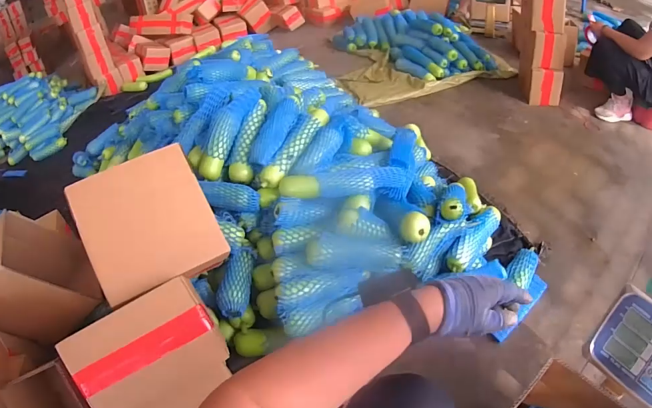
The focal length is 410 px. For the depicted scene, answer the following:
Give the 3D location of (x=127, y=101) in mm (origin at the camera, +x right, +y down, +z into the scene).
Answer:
(-1251, -654, 2311)

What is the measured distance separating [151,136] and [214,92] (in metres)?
0.302

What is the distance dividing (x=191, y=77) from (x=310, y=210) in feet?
2.015

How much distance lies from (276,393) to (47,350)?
2.375 ft

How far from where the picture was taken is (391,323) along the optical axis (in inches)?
16.30

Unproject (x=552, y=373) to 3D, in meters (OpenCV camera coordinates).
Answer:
(0.372, 0.276, 0.553)

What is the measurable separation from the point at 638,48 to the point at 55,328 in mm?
2161

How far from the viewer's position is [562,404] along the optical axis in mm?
558

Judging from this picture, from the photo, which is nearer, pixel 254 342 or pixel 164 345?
pixel 164 345

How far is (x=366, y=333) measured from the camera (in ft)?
1.335

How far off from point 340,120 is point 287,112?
148mm

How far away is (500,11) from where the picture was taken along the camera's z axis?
212.7 centimetres

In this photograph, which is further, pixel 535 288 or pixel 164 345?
pixel 535 288

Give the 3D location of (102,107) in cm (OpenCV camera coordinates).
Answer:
(-139.3, -60.6, 222.8)

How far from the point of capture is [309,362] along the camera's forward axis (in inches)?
15.25

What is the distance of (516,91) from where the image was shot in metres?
1.761

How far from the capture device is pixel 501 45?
2.222 metres

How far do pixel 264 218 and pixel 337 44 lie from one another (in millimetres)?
1577

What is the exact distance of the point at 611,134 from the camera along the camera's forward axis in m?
1.445

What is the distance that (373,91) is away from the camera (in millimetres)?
1857
